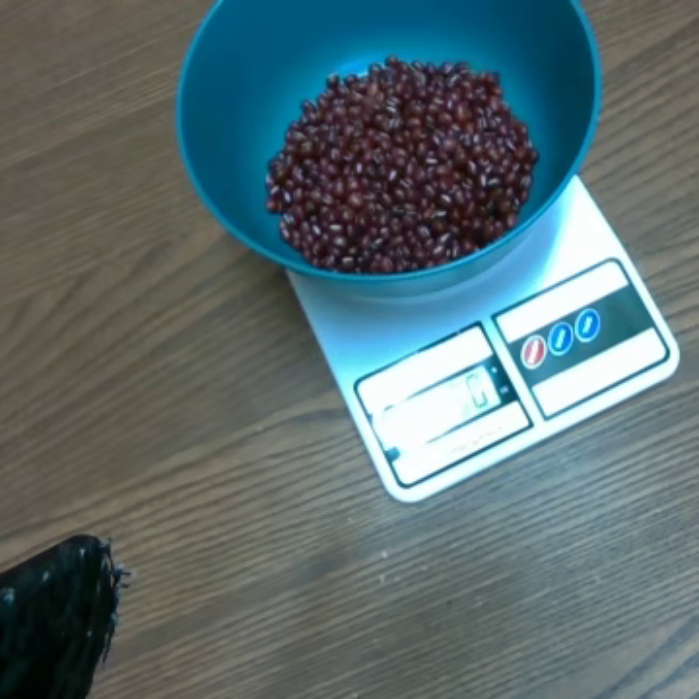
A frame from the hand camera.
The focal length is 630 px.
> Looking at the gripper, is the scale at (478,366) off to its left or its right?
right
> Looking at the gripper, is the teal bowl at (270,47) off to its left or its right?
left
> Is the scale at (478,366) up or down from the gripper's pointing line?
down
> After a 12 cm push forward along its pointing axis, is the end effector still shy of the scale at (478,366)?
yes
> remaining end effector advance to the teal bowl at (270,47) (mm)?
249 mm
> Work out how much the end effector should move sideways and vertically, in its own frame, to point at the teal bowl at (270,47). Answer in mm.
left by 69 mm, up by 71 mm
